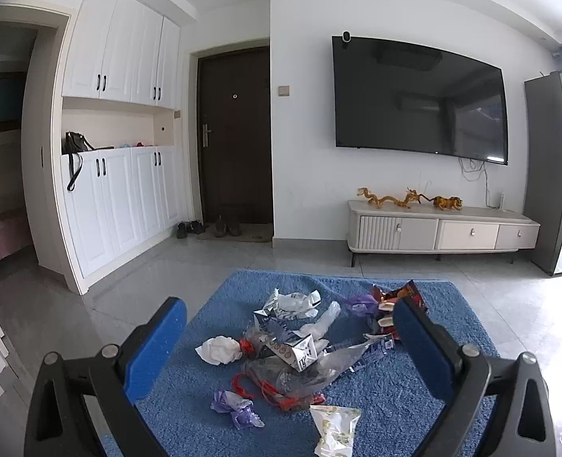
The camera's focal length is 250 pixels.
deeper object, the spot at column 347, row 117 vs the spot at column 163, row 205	spot at column 163, row 205
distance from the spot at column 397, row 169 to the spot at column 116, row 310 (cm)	212
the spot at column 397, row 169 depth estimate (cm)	165
